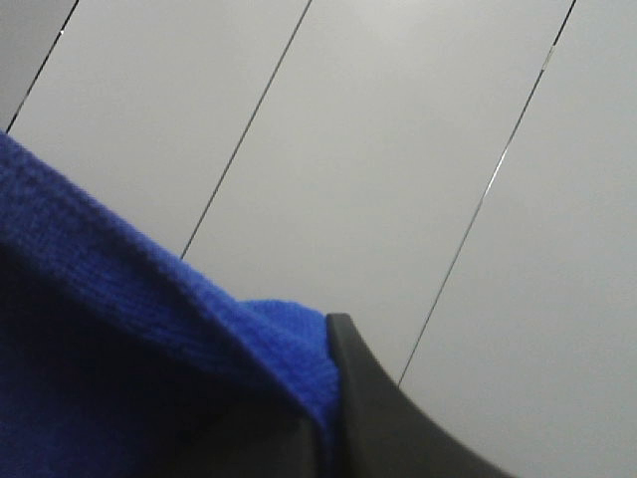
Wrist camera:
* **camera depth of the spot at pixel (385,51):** 80.2cm.
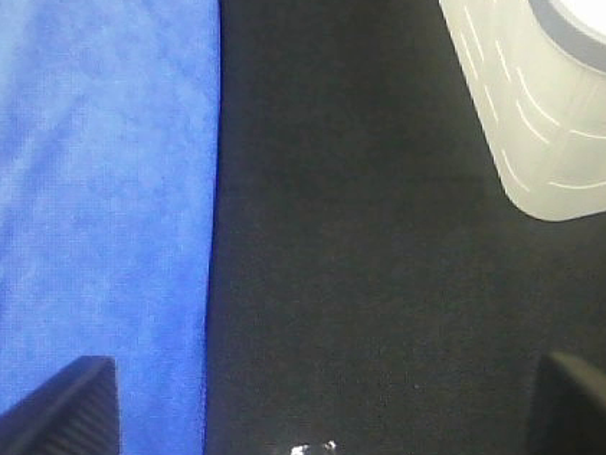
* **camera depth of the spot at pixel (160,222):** 49.9cm.
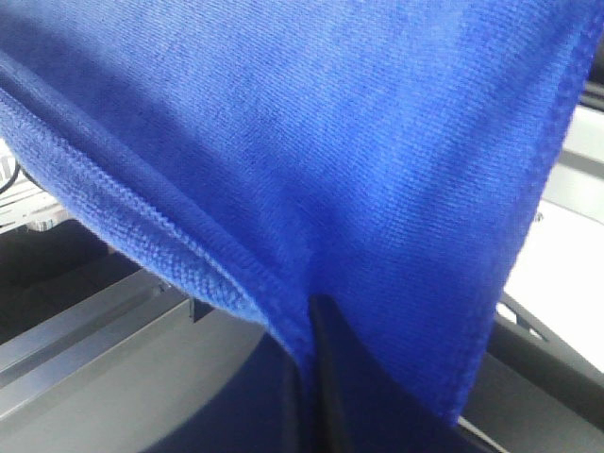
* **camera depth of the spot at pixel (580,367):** 24.5cm.
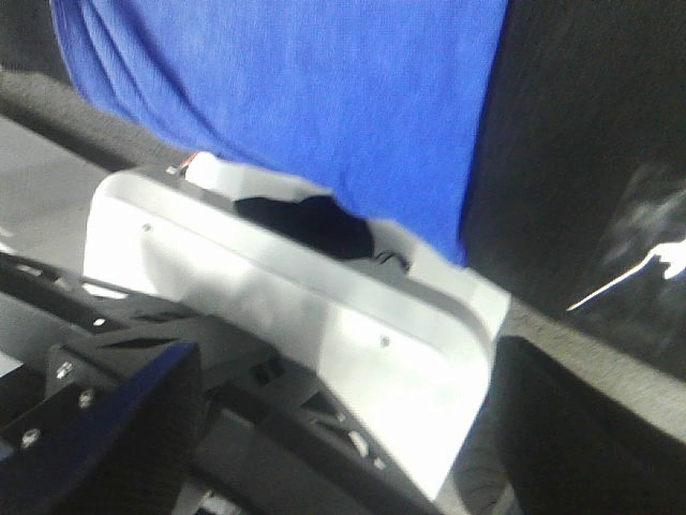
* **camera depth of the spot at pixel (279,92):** 28.0cm.
